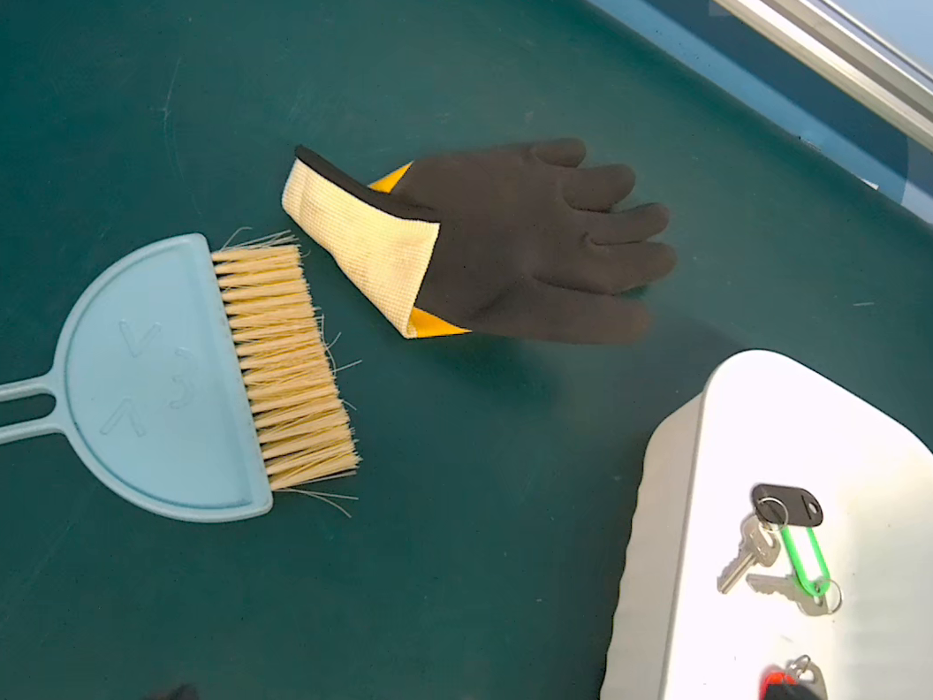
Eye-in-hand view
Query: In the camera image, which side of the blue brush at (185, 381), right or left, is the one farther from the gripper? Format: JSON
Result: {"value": "left"}
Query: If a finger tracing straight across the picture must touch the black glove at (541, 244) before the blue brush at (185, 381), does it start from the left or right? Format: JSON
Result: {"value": "right"}
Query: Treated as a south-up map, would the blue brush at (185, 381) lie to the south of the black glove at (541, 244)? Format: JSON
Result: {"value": "no"}
